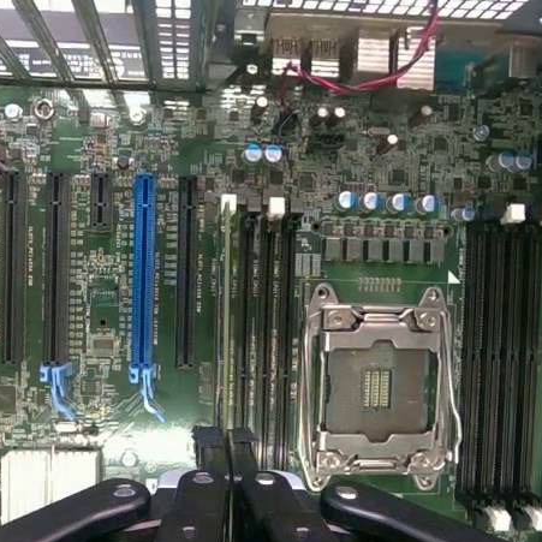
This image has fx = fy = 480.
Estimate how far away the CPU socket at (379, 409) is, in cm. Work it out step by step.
True size: about 8.3 cm
Edges: (379, 305), (379, 472)
Size in the image = 472 - 305 = 167 px
Depth = focal length * true size / size in the image = 480 * 8.3 / 167 = 23.9 cm
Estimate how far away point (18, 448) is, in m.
0.230
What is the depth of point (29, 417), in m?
0.230
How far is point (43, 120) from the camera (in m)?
0.226
